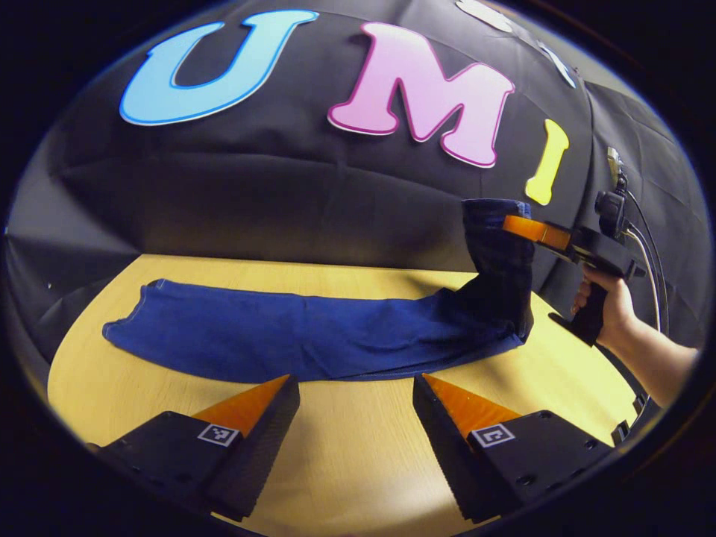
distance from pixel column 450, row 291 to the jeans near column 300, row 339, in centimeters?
About 35.8 cm.
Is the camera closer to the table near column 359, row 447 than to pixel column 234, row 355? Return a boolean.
True
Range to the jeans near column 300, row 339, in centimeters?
About 34.3 cm.
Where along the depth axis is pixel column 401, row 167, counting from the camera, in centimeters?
About 39.6 cm.
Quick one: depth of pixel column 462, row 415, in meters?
About 0.085 m.
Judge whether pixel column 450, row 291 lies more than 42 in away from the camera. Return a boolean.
False
